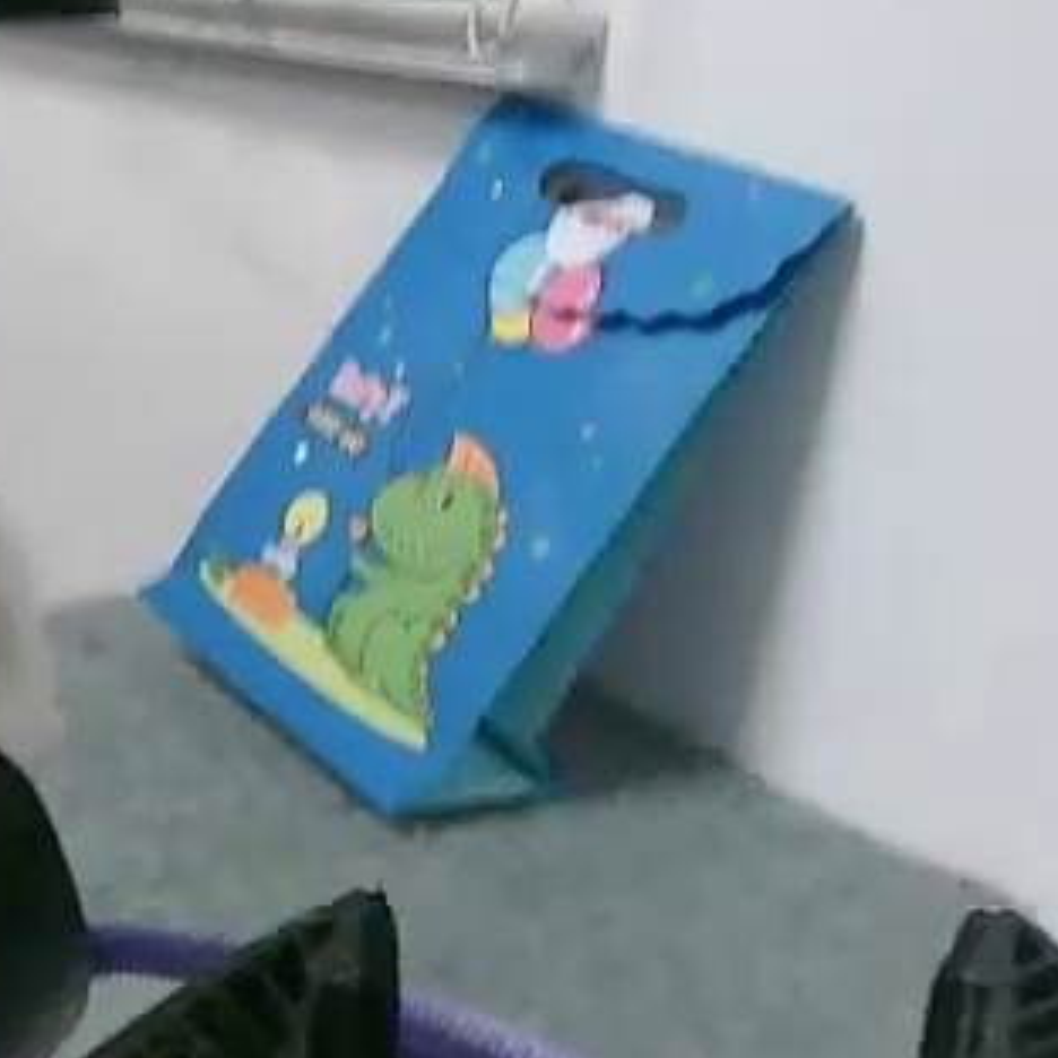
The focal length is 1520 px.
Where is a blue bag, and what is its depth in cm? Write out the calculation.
Location: (496, 462)
Opposite edges: (308, 750), (650, 140)
Apparent size = √((650 − 308)² + (750 − 140)²) = 699 px
True size ≈ 25.2 cm
Distance from the camera = focal length × true size ÷ apparent size = 1520 × 25.2 ÷ 699 = 54.8 cm
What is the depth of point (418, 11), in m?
0.604
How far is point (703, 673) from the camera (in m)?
0.589
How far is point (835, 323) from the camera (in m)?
0.520
